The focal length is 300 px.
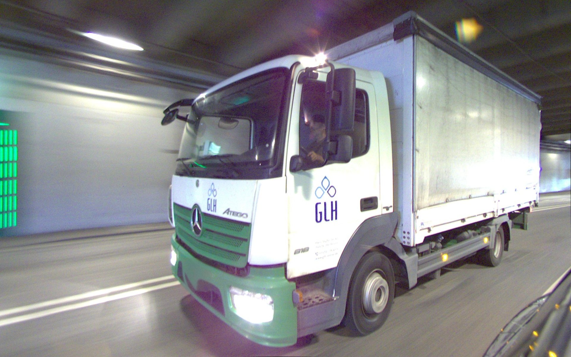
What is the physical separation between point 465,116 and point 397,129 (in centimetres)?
133

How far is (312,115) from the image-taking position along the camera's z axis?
7.67ft

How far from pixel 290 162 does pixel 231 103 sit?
1550mm

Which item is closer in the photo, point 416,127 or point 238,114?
point 416,127

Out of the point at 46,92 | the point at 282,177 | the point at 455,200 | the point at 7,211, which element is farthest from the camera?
the point at 46,92

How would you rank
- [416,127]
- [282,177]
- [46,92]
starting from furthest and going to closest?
[46,92]
[416,127]
[282,177]

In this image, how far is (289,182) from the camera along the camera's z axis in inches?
90.0

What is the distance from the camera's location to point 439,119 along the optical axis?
325 cm

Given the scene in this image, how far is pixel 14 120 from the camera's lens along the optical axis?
6730 mm

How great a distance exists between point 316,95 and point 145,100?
24.9ft

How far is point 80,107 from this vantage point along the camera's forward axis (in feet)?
24.8

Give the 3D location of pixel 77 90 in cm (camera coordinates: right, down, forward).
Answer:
(-520, -207, 753)

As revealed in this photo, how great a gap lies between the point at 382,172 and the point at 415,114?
762mm

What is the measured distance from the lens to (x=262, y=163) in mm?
2595

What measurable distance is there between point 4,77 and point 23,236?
3.46 meters

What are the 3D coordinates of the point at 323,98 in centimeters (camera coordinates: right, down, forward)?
(35, -62, 246)

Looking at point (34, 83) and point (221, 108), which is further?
point (34, 83)

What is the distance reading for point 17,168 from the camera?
675cm

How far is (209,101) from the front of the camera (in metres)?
3.84

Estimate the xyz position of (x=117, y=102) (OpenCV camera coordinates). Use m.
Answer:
(-4.51, -1.92, 8.09)

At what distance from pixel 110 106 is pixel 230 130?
5604mm

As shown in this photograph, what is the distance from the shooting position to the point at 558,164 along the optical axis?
28.2 m

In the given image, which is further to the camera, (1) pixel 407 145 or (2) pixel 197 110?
(2) pixel 197 110
